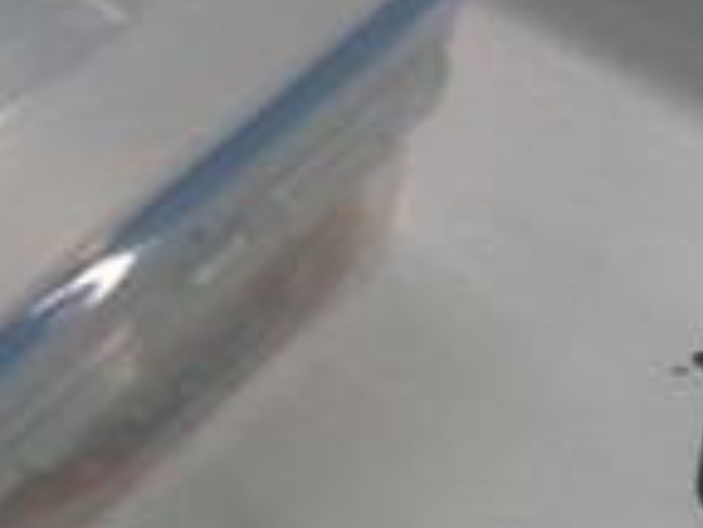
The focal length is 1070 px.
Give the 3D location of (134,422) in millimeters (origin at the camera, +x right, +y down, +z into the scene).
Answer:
(-37, 27, 176)

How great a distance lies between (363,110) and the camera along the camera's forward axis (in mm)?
140

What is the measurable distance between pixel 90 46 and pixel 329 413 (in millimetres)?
75

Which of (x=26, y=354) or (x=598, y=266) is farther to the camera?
(x=598, y=266)

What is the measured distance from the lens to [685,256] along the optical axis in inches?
7.85

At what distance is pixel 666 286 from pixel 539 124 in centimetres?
4.0

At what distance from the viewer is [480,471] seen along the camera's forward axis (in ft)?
0.576

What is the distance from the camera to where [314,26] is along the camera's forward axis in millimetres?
141

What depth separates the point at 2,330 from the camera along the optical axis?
11.3cm

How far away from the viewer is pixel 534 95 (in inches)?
8.61

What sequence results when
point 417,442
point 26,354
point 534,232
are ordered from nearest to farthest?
1. point 26,354
2. point 417,442
3. point 534,232

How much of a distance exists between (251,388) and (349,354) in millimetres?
18

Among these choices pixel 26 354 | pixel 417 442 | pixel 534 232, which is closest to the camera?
pixel 26 354

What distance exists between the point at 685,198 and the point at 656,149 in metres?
0.012

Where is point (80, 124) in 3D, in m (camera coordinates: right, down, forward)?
(-0.034, -0.018, 0.129)

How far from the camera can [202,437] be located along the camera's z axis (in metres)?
0.176

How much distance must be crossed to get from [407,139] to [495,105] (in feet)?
0.064

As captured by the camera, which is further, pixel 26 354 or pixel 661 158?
pixel 661 158

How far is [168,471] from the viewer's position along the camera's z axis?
0.172 m

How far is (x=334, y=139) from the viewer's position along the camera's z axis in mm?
138

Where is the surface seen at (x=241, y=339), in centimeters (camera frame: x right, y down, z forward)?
(-2.0, 1.3, 18.6)

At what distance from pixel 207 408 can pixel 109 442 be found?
0.017 metres
